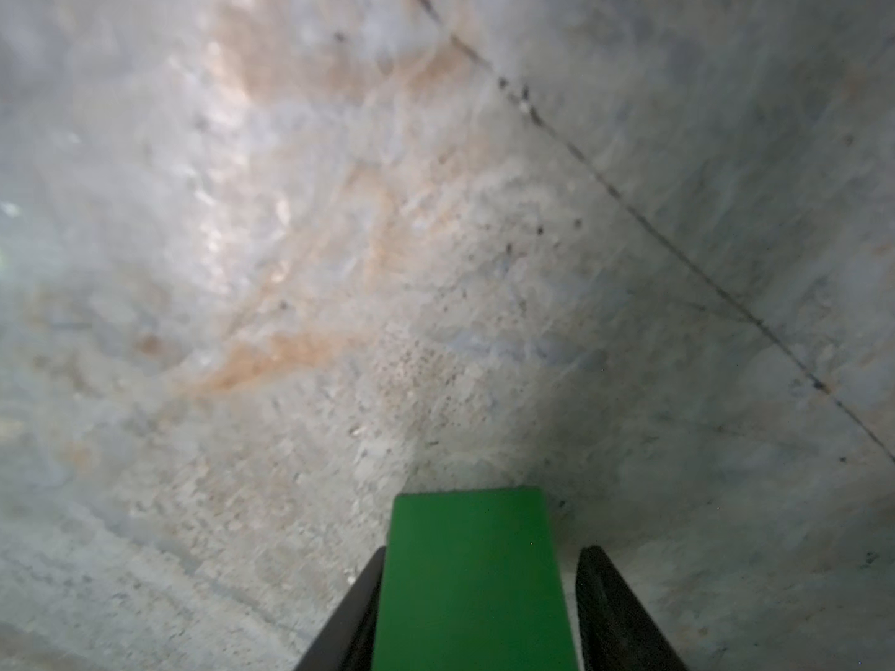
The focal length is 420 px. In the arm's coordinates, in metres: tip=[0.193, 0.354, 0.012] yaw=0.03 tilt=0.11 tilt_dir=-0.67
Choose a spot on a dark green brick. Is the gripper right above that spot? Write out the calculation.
Dark green brick: pixel (472, 596)
Going straight down, the gripper lands at: (480, 540)
Offset right in the picture ≈ -0.003 m
Offset up in the picture ≈ 0.018 m, ignoring height (the point only appears below the landing spot because of the viewpoint)
Picture right, in the arm's axes = (cos(yaw), sin(yaw)) = (cos(0.03), sin(0.03)) = (1.000, 0.030)
Picture up, in the arm's axes = (-sin(yaw), cos(yaw)) = (-0.030, 1.000)
Move = offset right × picture right + offset up × picture up = -0.003 × (1.000, 0.030) + 0.018 × (-0.030, 1.000) = (-0.004, 0.018) m
New position = tip + move = (0.193, 0.354) + (-0.004, 0.018) = (0.189, 0.372) m
Length of the move = √((-0.004)² + 0.018²) = 0.018 m
Lined up (within 0.02 m)? 0.018 < 0.02, so yes
